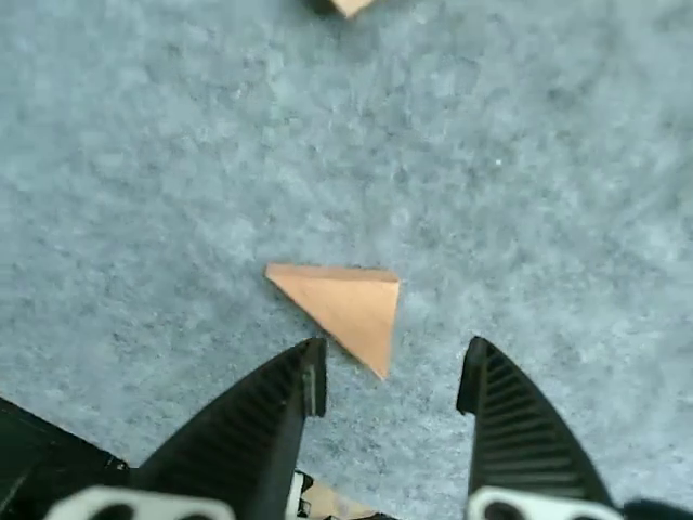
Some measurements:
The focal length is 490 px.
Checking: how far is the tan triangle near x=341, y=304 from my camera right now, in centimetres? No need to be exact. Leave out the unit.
13
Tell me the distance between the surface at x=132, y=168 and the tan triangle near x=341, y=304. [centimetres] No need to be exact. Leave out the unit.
6
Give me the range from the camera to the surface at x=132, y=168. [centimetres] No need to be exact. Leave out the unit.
12
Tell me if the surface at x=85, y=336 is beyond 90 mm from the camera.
yes
